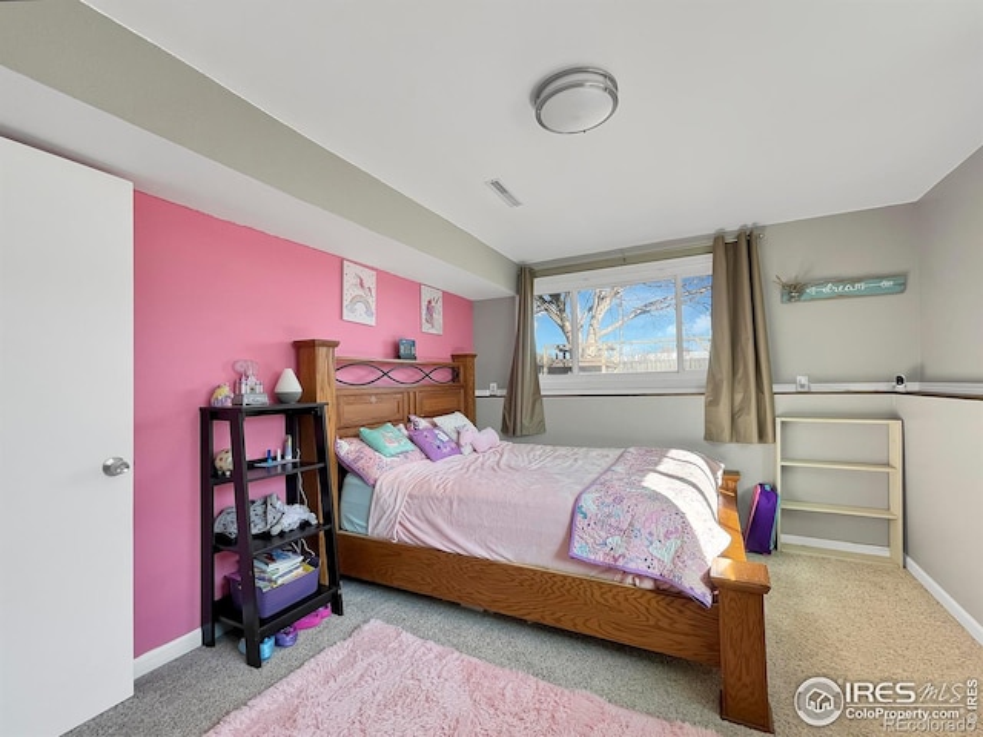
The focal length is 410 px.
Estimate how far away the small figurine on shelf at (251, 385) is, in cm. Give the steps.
Edges: (250, 359), (250, 406)
Actual size ≈ 25.2 cm
Apparent size = 406 − 359 = 47 px
Distance from the camera = focal length × actual size / apparent size = 410 × 25.2 / 47 = 219.8 cm
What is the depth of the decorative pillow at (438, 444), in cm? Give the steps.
Edges: (409, 431), (460, 453)
Actual size ≈ 41.8 cm
Apparent size = √((460 − 409)² + (453 − 431)²) = 56 px
Distance from the camera = focal length × actual size / apparent size = 410 × 41.8 / 56 = 306.0 cm
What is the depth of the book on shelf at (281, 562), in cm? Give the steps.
Edges: (253, 562), (302, 562)
Actual size ≈ 25.2 cm
Apparent size = 302 − 253 = 49 px
Distance from the camera = focal length × actual size / apparent size = 410 × 25.2 / 49 = 210.9 cm
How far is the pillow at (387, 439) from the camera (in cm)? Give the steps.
Edges: (362, 427), (405, 453)
Actual size ≈ 35.0 cm
Apparent size = √((405 − 362)² + (453 − 427)²) = 50 px
Distance from the camera = focal length × actual size / apparent size = 410 × 35.0 / 50 = 287.0 cm
